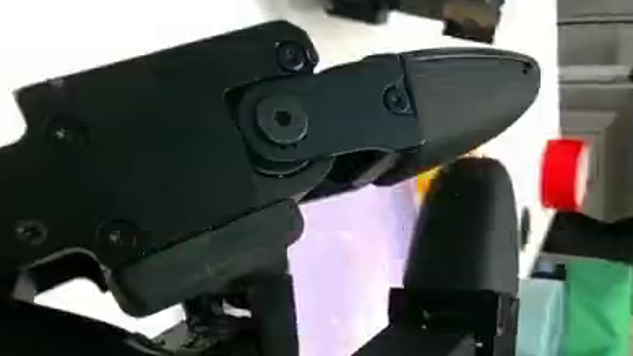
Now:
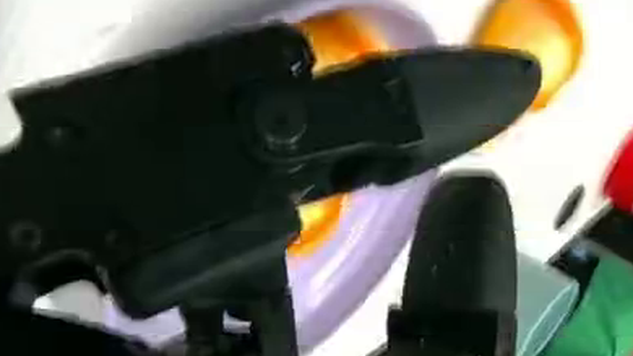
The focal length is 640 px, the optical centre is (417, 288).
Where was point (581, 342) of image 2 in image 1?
[586, 340]
